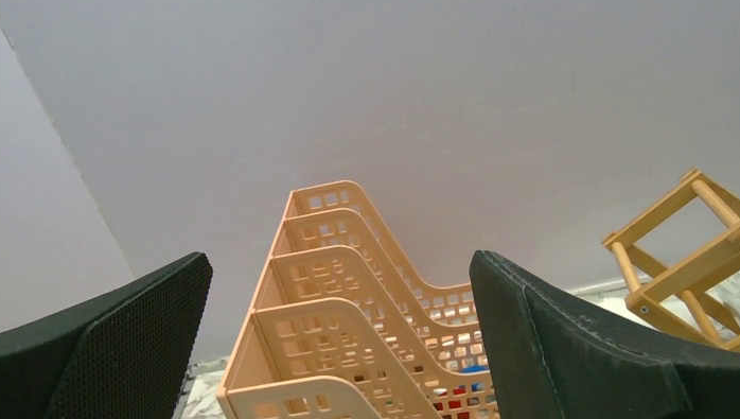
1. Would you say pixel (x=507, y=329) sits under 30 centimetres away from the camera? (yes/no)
yes
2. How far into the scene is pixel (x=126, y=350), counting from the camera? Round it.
9 centimetres
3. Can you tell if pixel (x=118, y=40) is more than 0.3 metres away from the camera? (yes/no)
yes
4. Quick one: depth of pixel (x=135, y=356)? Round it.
10 centimetres
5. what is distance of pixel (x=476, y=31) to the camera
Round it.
55 centimetres
